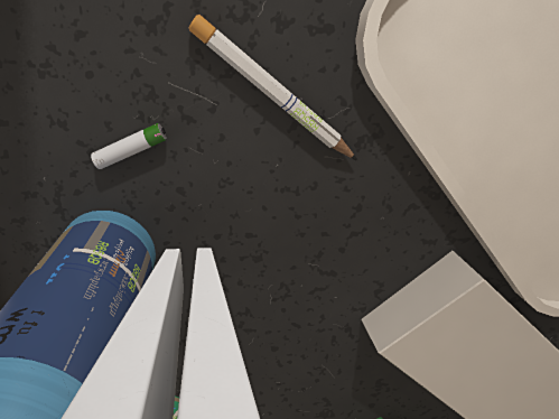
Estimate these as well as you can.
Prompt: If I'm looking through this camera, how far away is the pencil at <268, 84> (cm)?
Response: 20.0 centimetres.

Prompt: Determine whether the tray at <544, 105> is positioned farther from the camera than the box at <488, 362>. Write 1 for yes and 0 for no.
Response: 0

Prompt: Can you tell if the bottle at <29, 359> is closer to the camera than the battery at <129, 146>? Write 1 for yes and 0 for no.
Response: 1

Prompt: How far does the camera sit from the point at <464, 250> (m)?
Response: 0.275 metres.

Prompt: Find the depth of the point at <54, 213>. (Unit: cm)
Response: 21.8 centimetres.

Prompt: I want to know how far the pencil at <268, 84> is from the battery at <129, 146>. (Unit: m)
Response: 0.083 metres.

